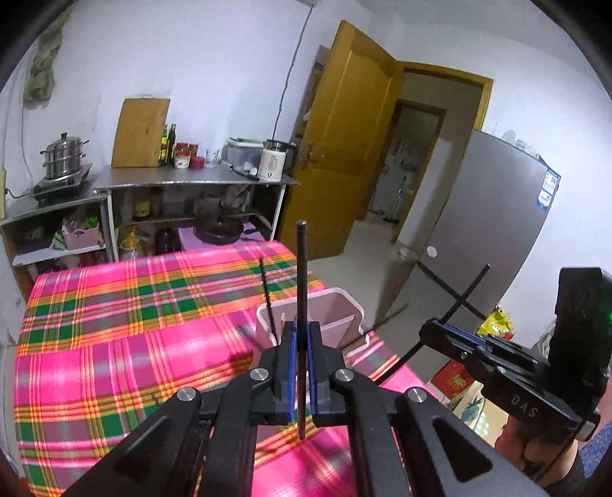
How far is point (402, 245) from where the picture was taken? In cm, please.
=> around 303.5 cm
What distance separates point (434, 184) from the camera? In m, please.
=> around 2.475 m
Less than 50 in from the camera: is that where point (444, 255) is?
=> yes
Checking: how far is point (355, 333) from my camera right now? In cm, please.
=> around 35.0 cm
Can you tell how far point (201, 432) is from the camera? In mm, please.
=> around 59 mm
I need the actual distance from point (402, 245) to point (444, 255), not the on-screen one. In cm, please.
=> around 214.4 cm
